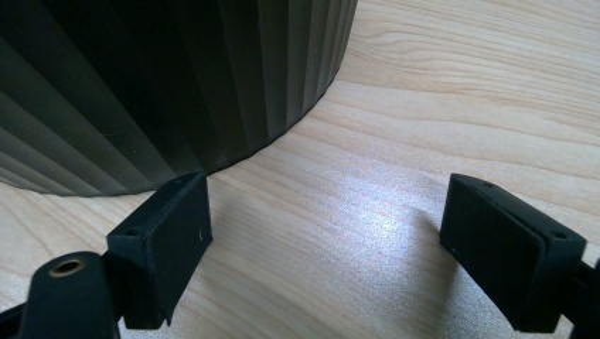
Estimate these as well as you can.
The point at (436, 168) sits 11.4 centimeters from the camera.
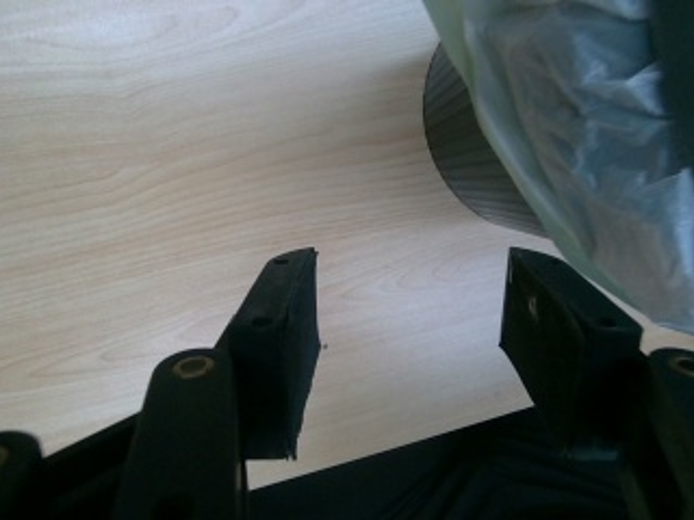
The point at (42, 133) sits 33.4 centimeters from the camera.
